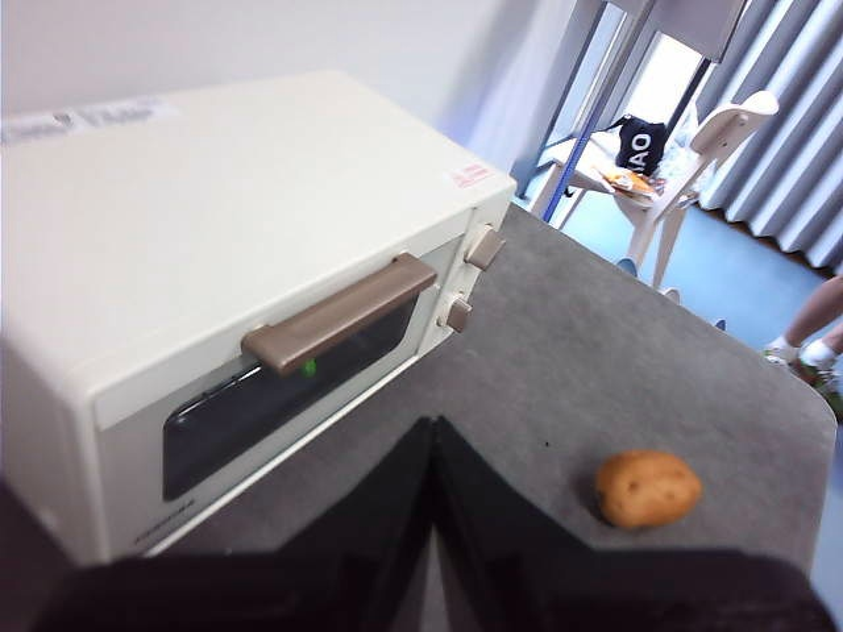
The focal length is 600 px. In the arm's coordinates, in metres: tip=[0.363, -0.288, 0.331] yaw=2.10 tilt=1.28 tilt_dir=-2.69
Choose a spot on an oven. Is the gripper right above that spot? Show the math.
Oven: pixel (262, 250)
Where the gripper would land: below the picture
Error right in the picture ≈ -0.072 m
Error up in the picture ≈ 0.201 m
Picture right, in the arm's axes = (cos(yaw), sin(yaw)) = (cos(2.10), sin(2.10)) = (-0.505, 0.863)
Picture up, in the arm's axes = (-sin(yaw), cos(yaw)) = (-0.863, -0.505)
Move = error right × picture right + error up × picture up = -0.072 × (-0.505, 0.863) + 0.201 × (-0.863, -0.505) = (-0.137, -0.164) m
Target = tip + move = (0.363, -0.288) + (-0.137, -0.164) = (0.226, -0.452) m
Length of the move = √((-0.137)² + (-0.164)²) = 0.214 m
Lined up (within 0.02 m)? 0.214 ≥ 0.02, so no
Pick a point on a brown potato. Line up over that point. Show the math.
Brown potato: pixel (648, 487)
Where the gripper would land: below the picture
Error right in the picture ≈ 0.245 m
Error up in the picture ≈ 0.221 m
Picture right, in the arm's axes = (cos(yaw), sin(yaw)) = (cos(2.10), sin(2.10)) = (-0.505, 0.863)
Picture up, in the arm's axes = (-sin(yaw), cos(yaw)) = (-0.863, -0.505)
Move = error right × picture right + error up × picture up = 0.245 × (-0.505, 0.863) + 0.221 × (-0.863, -0.505) = (-0.314, 0.100) m
Target = tip + move = (0.363, -0.288) + (-0.314, 0.100) = (0.049, -0.188) m
Length of the move = √((-0.314)² + 0.100²) = 0.330 m
Already lined up (within 0.02 m)? 0.330 ≥ 0.02, so no
